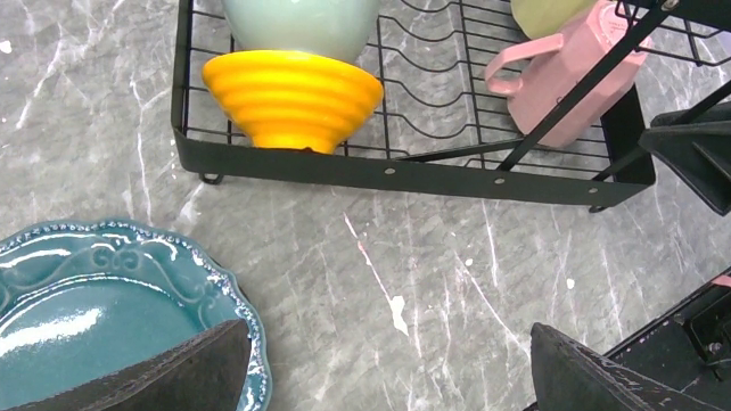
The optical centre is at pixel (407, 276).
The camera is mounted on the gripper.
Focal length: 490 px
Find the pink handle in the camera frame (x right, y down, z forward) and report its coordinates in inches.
3.4, -6.9, 17.7
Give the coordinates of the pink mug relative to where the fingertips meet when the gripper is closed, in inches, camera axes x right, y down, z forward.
5.3, -7.9, 9.9
